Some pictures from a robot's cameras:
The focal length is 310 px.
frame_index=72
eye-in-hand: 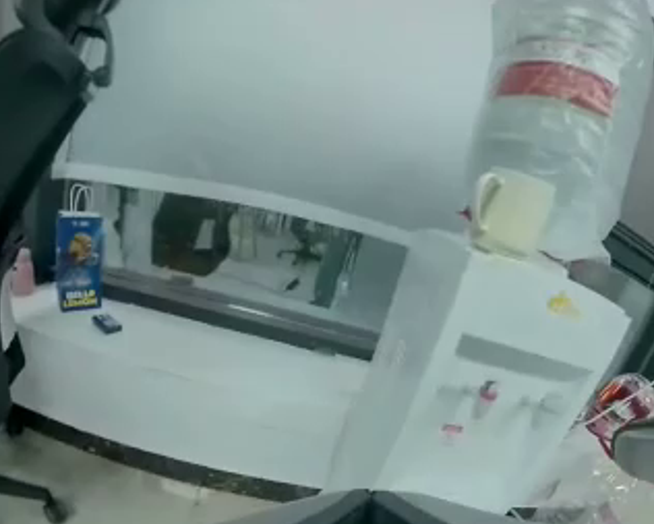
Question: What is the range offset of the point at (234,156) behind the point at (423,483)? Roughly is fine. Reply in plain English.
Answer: 53 cm more distance.

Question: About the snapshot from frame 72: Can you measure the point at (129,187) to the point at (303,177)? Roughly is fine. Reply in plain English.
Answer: Roughly 57 cm in a straight line.

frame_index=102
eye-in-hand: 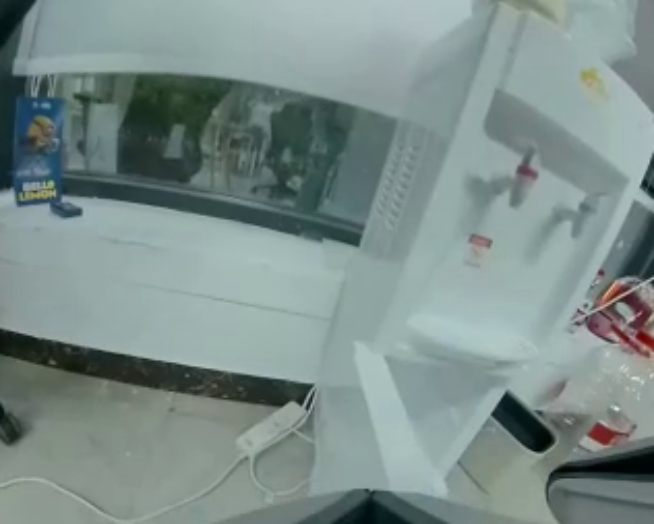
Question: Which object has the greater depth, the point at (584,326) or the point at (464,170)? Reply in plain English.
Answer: I think the point at (584,326).

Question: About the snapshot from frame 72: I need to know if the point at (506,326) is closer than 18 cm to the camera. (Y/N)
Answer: N

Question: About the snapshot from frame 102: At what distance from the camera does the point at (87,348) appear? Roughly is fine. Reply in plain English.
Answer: Approximately 69 cm.

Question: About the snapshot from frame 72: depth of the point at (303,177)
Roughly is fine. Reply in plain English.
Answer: Maybe 95 cm.

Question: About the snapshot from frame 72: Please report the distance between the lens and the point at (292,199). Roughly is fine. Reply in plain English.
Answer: It's roughly 96 cm from the lens.

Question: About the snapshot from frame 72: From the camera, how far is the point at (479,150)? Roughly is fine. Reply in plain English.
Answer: Roughly 44 cm from the viewpoint.

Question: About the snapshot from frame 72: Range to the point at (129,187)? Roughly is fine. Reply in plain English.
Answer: Maybe 98 cm.

